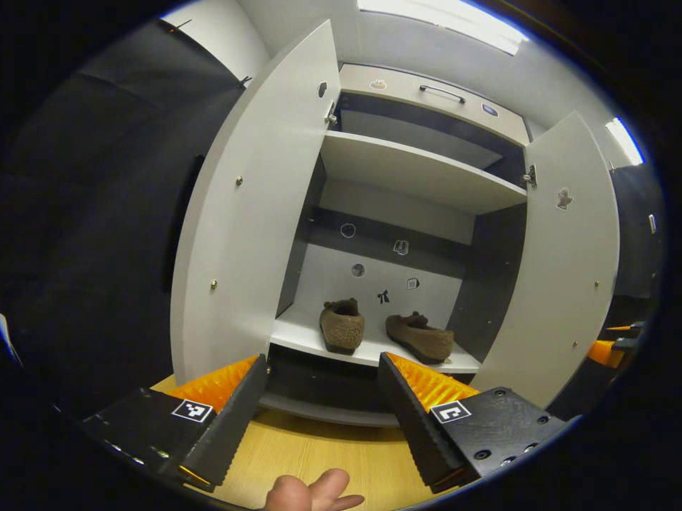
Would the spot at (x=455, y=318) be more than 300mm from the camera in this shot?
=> Yep.
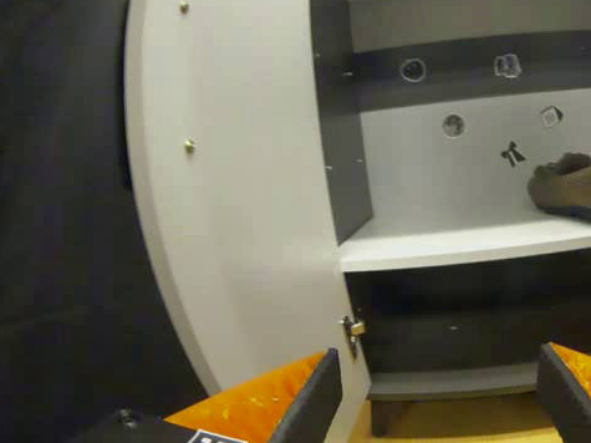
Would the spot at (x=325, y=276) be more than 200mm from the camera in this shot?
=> Yep.
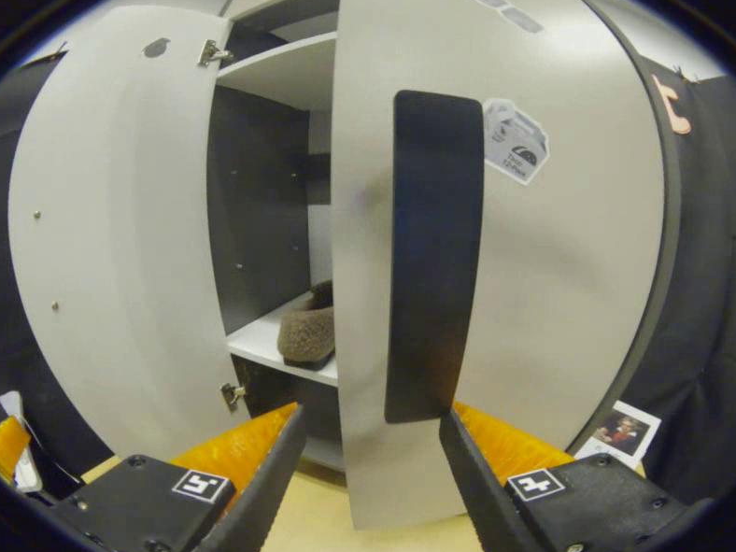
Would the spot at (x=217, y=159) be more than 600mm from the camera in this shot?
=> Nope.
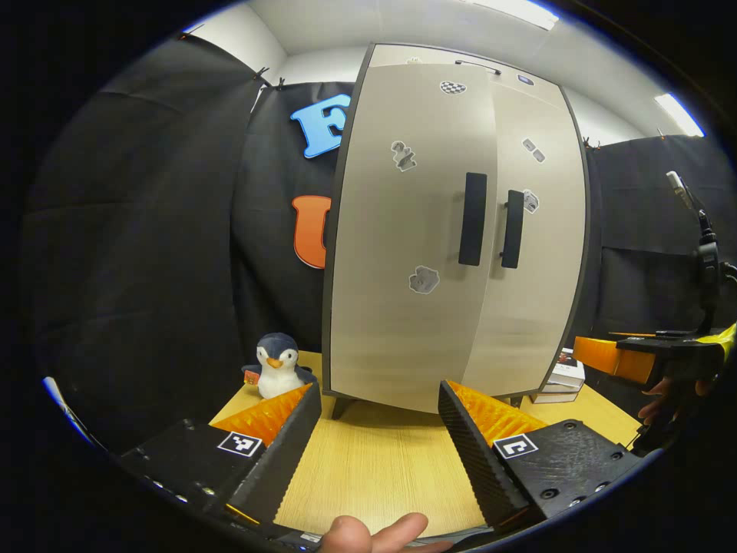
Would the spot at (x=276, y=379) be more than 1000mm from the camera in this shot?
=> Nope.
